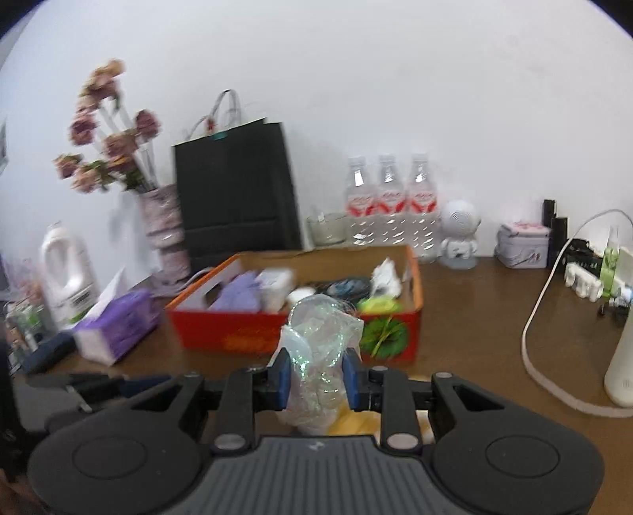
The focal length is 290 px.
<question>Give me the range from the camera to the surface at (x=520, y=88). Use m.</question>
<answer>0.404 m</answer>
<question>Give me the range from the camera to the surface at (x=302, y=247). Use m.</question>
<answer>0.659 m</answer>
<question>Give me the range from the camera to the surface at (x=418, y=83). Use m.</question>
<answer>0.471 m</answer>
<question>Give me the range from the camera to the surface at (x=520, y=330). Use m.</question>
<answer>0.327 m</answer>
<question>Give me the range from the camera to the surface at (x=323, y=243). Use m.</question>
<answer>0.625 m</answer>
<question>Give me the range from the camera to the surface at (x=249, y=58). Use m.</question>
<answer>0.519 m</answer>
